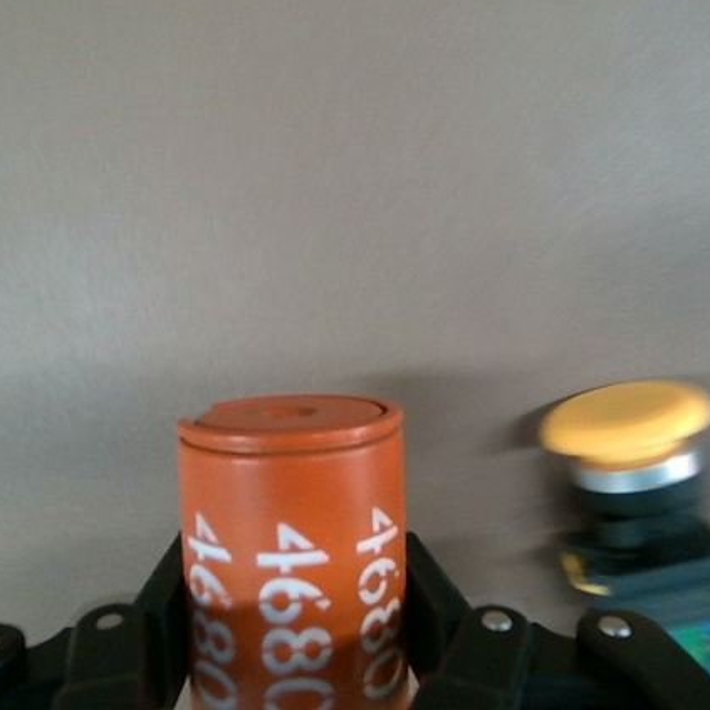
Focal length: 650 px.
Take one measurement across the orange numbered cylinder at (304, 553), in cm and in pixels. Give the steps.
Real size: about 4.1 cm
Edge pixels: (183, 557), (403, 550)
Size in the image = sqrt((403 - 183)^2 + (557 - 550)^2) = 220 px
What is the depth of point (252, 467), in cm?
10.9
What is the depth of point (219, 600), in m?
0.113
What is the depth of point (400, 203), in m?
0.180
